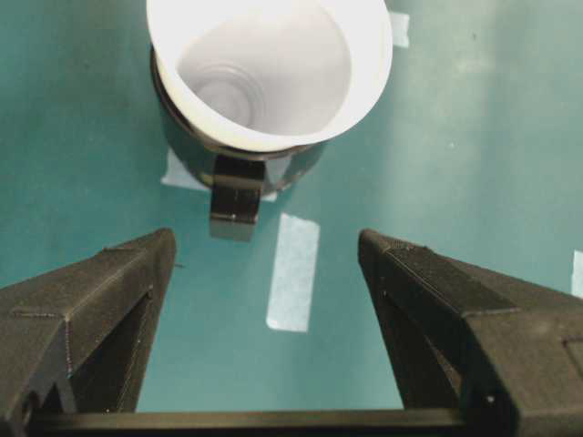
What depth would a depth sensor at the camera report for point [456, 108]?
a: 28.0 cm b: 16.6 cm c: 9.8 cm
a
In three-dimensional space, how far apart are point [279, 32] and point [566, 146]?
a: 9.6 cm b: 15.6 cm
b
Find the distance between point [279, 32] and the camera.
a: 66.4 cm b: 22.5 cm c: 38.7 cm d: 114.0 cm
b
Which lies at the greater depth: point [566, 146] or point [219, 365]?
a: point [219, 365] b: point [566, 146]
b
